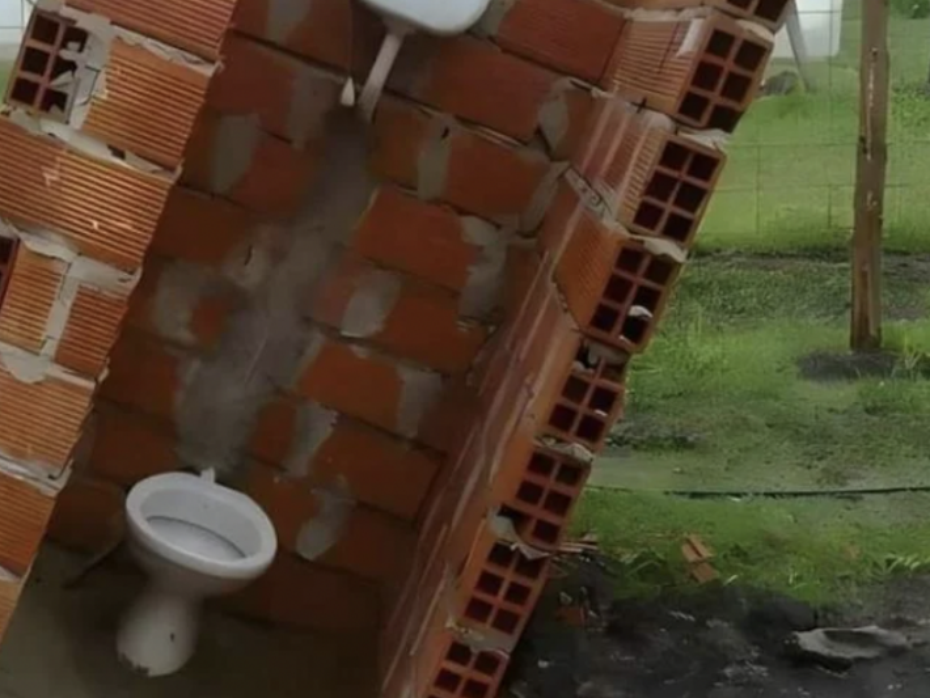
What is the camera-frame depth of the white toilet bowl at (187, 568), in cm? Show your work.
Opposite edges: (168, 472), (168, 676)
Real size across the view ≈ 36.5 cm
Apparent size = 676 - 472 = 204 px
Focal length ≈ 1420 px
Depth = focal length × real size / apparent size = 1420 × 36.5 / 204 = 254.1 cm
